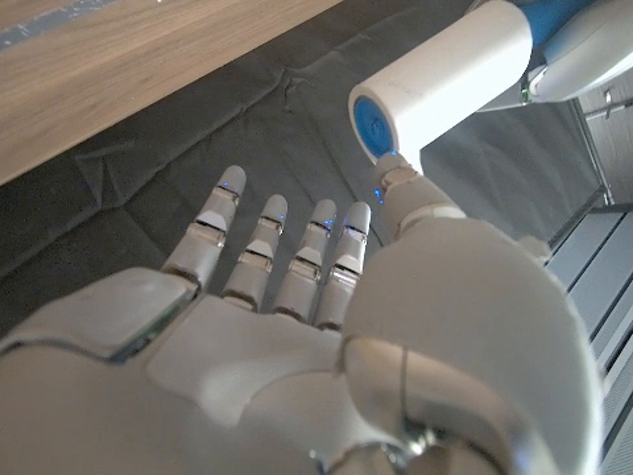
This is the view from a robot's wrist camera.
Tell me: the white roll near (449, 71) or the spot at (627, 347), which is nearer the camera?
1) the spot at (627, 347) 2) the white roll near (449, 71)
2) the white roll near (449, 71)
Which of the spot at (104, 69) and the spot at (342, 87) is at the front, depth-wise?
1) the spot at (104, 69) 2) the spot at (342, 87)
1) the spot at (104, 69)
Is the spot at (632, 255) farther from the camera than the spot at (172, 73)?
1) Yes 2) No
1) Yes
